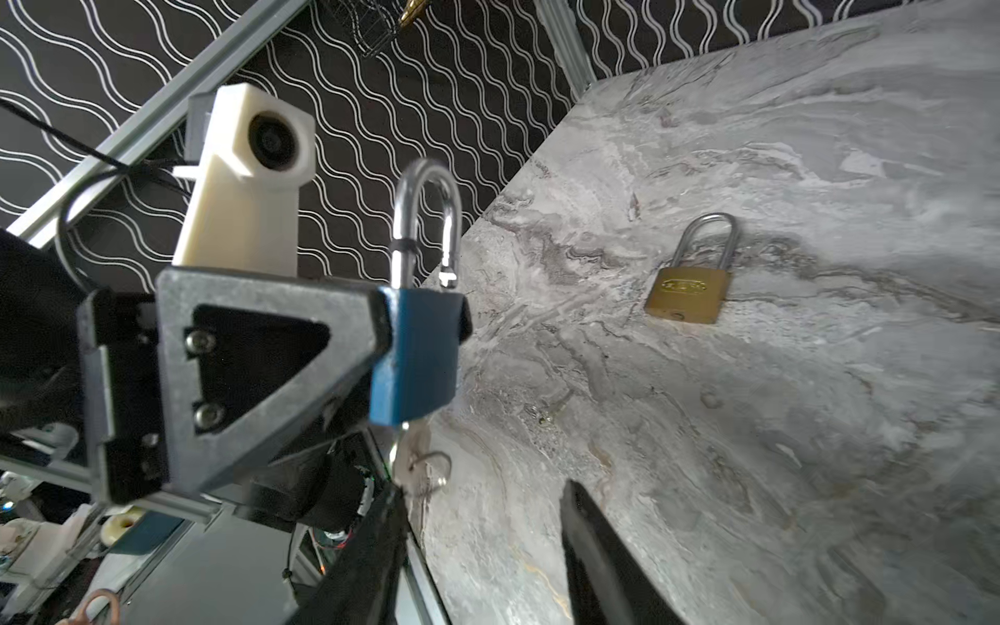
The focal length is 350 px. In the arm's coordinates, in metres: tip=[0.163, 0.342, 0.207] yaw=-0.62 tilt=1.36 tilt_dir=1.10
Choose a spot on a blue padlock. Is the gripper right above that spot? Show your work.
Blue padlock: at (414, 376)
Going straight down, the gripper lands at: (664, 618)
Error right in the picture ≈ -0.001 m
Error up in the picture ≈ 0.022 m
Picture right, in the arm's axes = (cos(yaw), sin(yaw)) = (cos(-0.62), sin(-0.62)) = (0.814, -0.581)
Picture up, in the arm's axes = (-sin(yaw), cos(yaw)) = (0.581, 0.814)
Move = error right × picture right + error up × picture up = -0.001 × (0.814, -0.581) + 0.022 × (0.581, 0.814) = (0.012, 0.018) m
Target = tip + move = (0.163, 0.342) + (0.012, 0.018) = (0.175, 0.360) m
Distance to move = √(0.012² + 0.018²) = 0.022 m
Lined up (within 0.02 m)? 0.022 ≥ 0.02, so no
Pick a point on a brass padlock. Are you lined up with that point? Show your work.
Brass padlock: at (689, 289)
Going straight down, the gripper lands at: (664, 618)
Error right in the picture ≈ 0.101 m
Error up in the picture ≈ 0.194 m
Picture right, in the arm's axes = (cos(yaw), sin(yaw)) = (cos(-0.62), sin(-0.62)) = (0.814, -0.581)
Picture up, in the arm's axes = (-sin(yaw), cos(yaw)) = (0.581, 0.814)
Move = error right × picture right + error up × picture up = 0.101 × (0.814, -0.581) + 0.194 × (0.581, 0.814) = (0.195, 0.099) m
Target = tip + move = (0.163, 0.342) + (0.195, 0.099) = (0.358, 0.441) m
Distance to move = √(0.195² + 0.099²) = 0.219 m
Lined up (within 0.02 m)? 0.219 ≥ 0.02, so no
